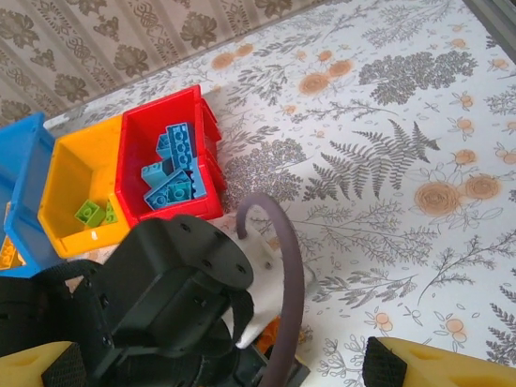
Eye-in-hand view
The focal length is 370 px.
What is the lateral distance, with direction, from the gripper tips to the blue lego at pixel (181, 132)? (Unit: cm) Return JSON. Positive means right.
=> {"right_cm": -4.8}
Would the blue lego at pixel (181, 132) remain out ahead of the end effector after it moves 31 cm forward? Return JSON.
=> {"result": true}
